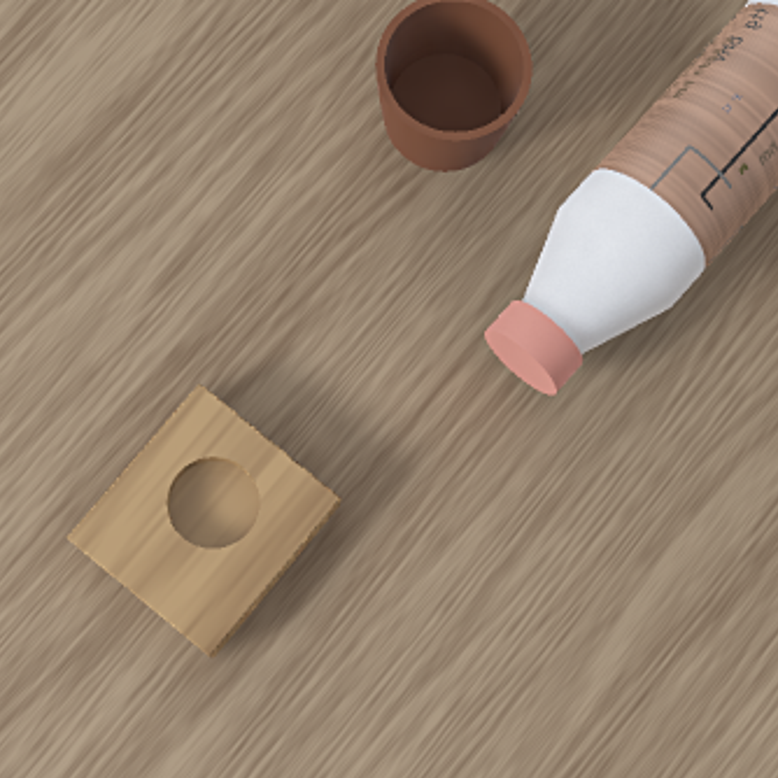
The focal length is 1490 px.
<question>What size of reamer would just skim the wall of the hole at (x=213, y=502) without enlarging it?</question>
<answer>29 millimetres.</answer>
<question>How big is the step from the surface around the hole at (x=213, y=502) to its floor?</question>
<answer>7 millimetres.</answer>
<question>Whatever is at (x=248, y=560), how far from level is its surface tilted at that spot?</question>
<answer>0°.</answer>
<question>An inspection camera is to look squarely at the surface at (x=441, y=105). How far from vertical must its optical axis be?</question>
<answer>0°.</answer>
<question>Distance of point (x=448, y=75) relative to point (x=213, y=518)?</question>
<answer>172 millimetres.</answer>
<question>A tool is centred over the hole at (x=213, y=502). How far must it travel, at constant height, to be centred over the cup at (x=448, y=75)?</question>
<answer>157 millimetres.</answer>
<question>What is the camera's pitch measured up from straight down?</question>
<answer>12°.</answer>
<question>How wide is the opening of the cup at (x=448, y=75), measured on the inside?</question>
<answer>45 millimetres.</answer>
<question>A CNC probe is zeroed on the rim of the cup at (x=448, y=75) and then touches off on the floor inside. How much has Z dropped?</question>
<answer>33 millimetres.</answer>
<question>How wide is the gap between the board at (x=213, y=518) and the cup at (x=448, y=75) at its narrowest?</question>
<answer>104 millimetres.</answer>
